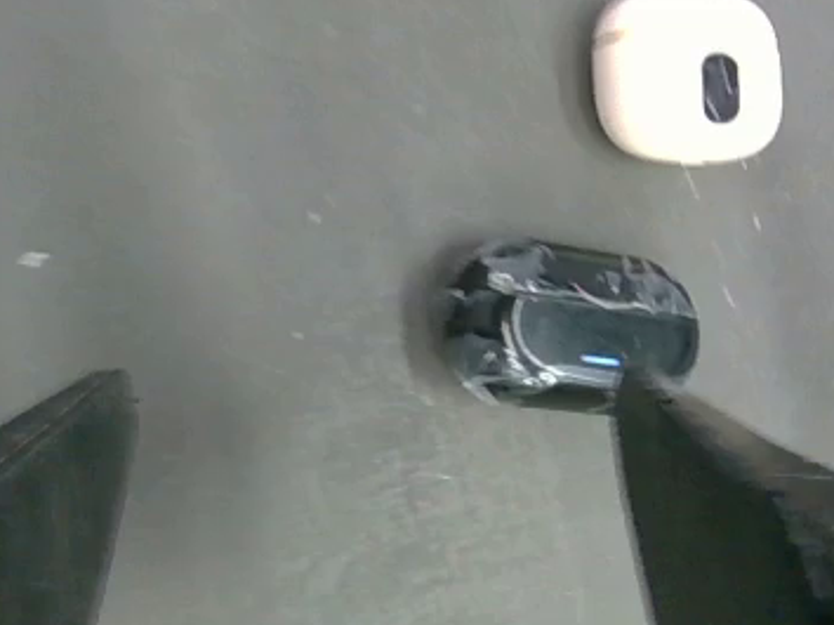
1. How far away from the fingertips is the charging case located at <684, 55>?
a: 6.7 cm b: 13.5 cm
b
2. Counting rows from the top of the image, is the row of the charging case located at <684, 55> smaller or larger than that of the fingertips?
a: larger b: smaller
b
